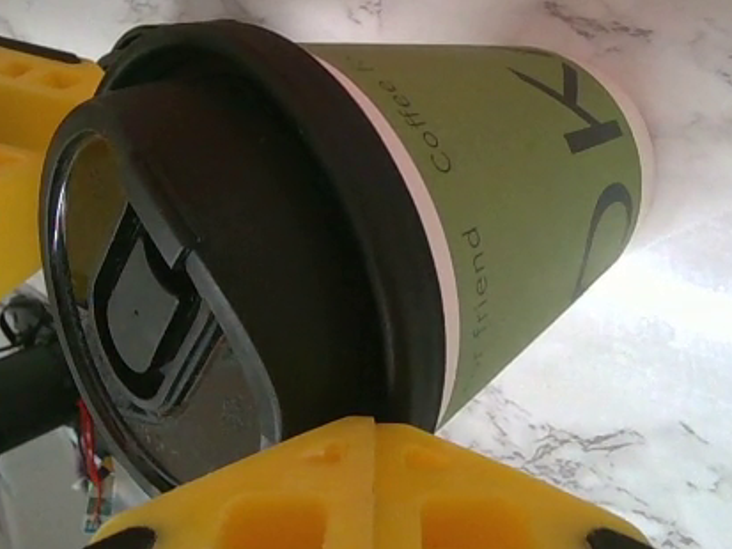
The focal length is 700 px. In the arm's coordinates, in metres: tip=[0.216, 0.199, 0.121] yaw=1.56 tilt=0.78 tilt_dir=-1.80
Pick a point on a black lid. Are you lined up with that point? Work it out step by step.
Black lid: at (234, 314)
Where the gripper would land if lowered straight down: (479, 387)
Gap right in the image ≈ -0.009 m
Gap up in the image ≈ 0.023 m
Image right, in the arm's axes = (cos(yaw), sin(yaw)) = (cos(1.56), sin(1.56)) = (0.011, 1.000)
Image up, in the arm's axes = (-sin(yaw), cos(yaw)) = (-1.000, 0.011)
Move = gap right × image right + gap up × image up = -0.009 × (0.011, 1.000) + 0.023 × (-1.000, 0.011) = (-0.023, -0.009) m
New position = tip + move = (0.216, 0.199) + (-0.023, -0.009) = (0.193, 0.190) m
Distance to move = √((-0.023)² + (-0.009)²) = 0.025 m
Lined up (within 0.02 m)? 0.025 ≥ 0.02, so no
